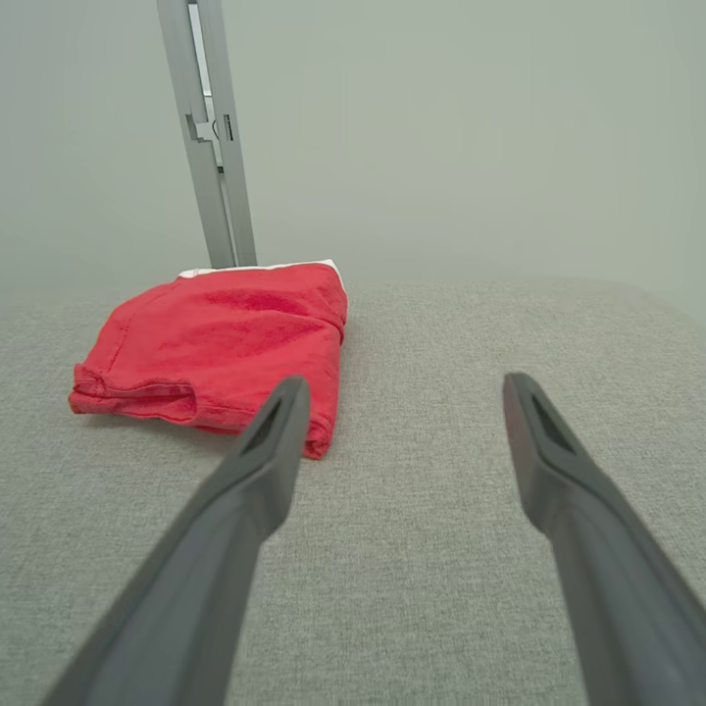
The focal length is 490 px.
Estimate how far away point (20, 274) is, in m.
0.792
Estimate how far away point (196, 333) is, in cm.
30.3
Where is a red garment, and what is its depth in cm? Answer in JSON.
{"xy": [228, 329], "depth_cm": 30.7}
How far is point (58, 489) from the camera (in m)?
0.250
